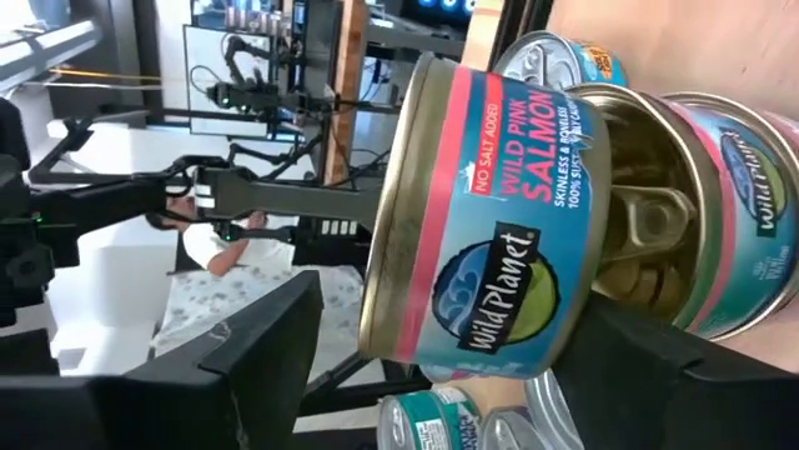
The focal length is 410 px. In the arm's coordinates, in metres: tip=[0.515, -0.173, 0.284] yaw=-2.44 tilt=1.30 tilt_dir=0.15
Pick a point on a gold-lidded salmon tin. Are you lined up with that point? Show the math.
Gold-lidded salmon tin: at (487, 213)
Going straight down, the gripper lands at: (761, 292)
Error right in the image ≈ 0.036 m, ignoring height (the point only appears left of the landing spot because of the viewpoint)
Error up in the image ≈ 0.014 m
Image right, in the arm's axes = (cos(yaw), sin(yaw)) = (cos(-2.44), sin(-2.44)) = (-0.764, -0.645)
Image up, in the arm's axes = (-sin(yaw), cos(yaw)) = (0.645, -0.764)
Move = error right × image right + error up × image up = 0.036 × (-0.764, -0.645) + 0.014 × (0.645, -0.764) = (-0.018, -0.034) m
New position = tip + move = (0.515, -0.173) + (-0.018, -0.034) = (0.497, -0.207) m
Length of the move = √((-0.018)² + (-0.034)²) = 0.038 m
Lined up (within 0.02 m)? 0.038 ≥ 0.02, so no
